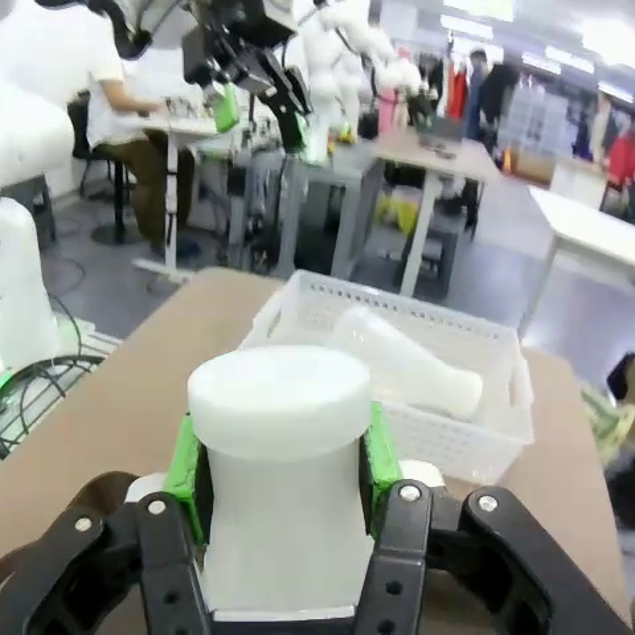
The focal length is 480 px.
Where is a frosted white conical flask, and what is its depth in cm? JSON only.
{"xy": [281, 413], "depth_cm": 11.0}
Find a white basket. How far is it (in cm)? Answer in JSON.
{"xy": [475, 450], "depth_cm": 40.1}
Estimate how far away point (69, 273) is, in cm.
244.7
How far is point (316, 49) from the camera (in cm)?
201.4
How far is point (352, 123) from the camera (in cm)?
261.1
